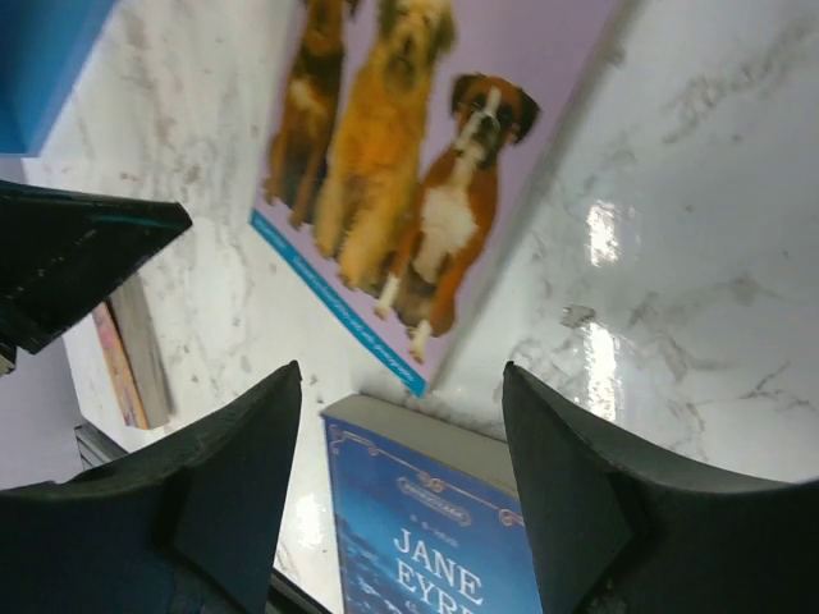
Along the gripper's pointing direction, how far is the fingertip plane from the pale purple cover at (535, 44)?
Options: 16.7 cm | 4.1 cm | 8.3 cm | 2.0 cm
8.3 cm
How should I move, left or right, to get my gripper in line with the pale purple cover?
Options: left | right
right
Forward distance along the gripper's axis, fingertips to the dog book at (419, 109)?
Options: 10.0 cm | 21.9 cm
10.0 cm
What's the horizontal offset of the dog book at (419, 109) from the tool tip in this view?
0.7 cm to the right
